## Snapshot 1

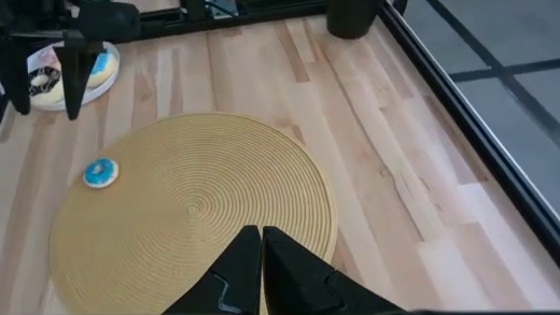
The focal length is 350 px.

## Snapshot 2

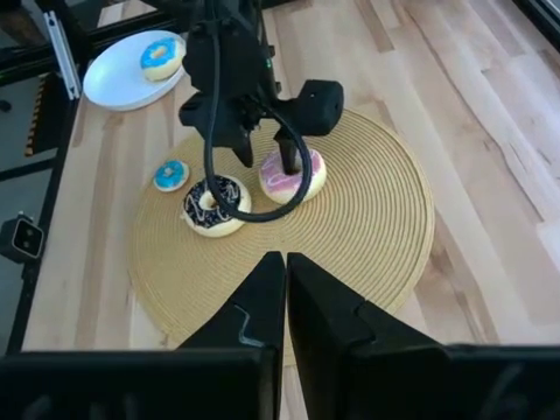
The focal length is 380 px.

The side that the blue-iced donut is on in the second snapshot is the left.
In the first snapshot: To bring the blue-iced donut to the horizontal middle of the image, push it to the right.
